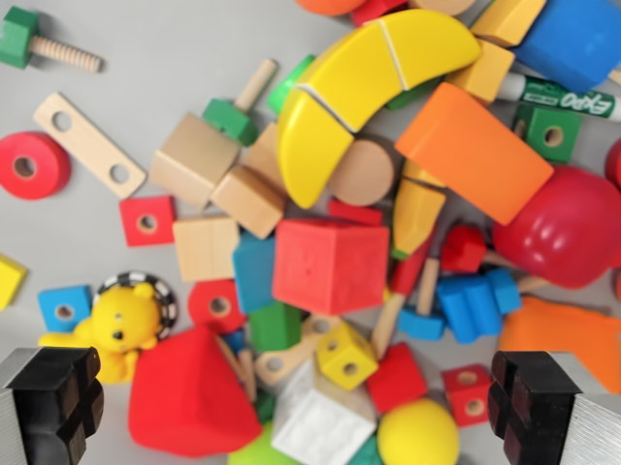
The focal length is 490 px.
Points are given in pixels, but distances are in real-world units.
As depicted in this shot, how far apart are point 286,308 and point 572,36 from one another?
0.243 m

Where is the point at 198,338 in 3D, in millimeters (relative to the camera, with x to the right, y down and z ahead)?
(-84, 74, 347)

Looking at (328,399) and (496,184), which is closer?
(496,184)

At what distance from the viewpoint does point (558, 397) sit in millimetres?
90

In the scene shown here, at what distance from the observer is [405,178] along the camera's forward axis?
342 mm

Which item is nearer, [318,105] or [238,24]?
[318,105]

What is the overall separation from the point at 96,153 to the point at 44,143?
32 mm

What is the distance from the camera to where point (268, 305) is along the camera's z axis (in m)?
0.338

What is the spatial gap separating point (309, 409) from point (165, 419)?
9.6 cm

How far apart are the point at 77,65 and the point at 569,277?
0.339m

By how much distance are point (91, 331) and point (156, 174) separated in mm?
120

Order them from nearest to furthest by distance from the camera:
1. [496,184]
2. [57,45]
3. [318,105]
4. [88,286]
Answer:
[318,105]
[496,184]
[57,45]
[88,286]

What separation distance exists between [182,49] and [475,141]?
198mm

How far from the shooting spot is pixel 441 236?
36.5 centimetres

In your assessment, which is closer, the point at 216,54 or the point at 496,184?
the point at 496,184

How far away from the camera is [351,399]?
0.359 m

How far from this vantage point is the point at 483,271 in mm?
369

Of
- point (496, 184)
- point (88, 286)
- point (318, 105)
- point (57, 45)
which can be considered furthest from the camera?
point (88, 286)

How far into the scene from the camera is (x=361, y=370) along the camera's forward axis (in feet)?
1.177

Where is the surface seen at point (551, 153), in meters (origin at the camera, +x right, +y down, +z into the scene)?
(0.150, -0.051, 0.316)

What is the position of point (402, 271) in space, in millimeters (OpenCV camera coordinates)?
(61, 27, 354)

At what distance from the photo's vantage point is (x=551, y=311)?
1.190 ft

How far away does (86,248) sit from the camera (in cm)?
36.3
